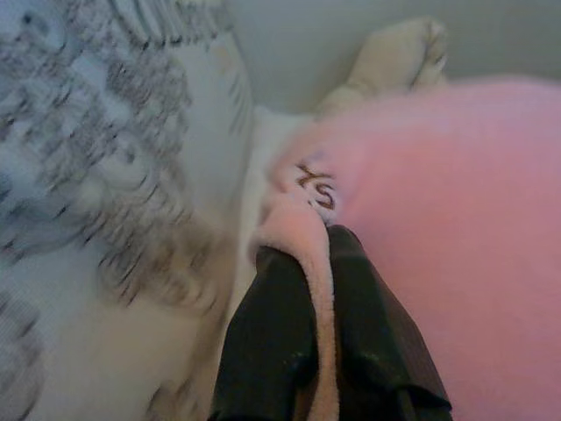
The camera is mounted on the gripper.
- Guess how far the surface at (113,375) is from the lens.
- Approximately 18.9 cm.
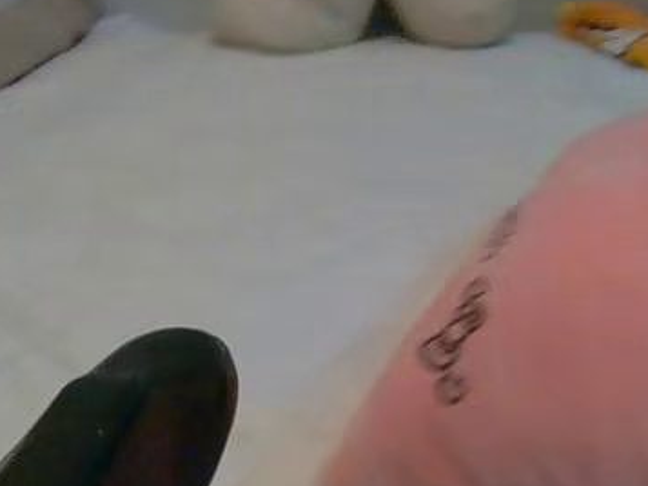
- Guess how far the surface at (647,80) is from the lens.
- Approximately 100.1 cm.
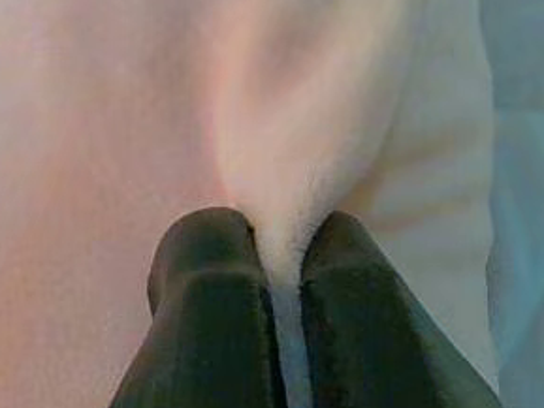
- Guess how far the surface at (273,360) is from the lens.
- Approximately 6.6 cm.
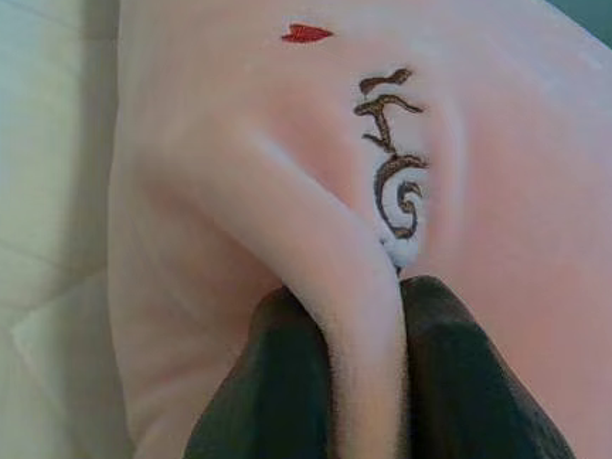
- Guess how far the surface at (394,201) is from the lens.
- Approximately 9.6 cm.
